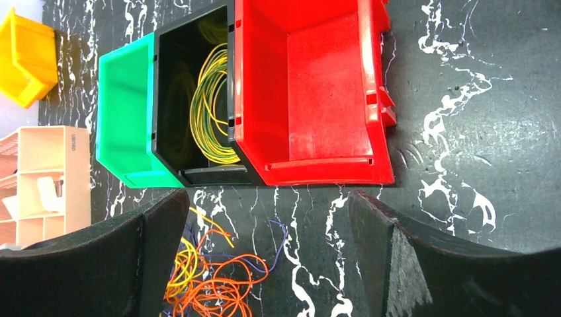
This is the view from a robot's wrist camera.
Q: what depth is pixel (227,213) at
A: 35.4 cm
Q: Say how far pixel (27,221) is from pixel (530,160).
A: 69.0 cm
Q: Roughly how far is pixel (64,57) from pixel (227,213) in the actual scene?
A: 59.3 cm
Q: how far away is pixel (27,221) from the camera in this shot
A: 49.1 cm
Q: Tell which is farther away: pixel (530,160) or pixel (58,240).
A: pixel (530,160)
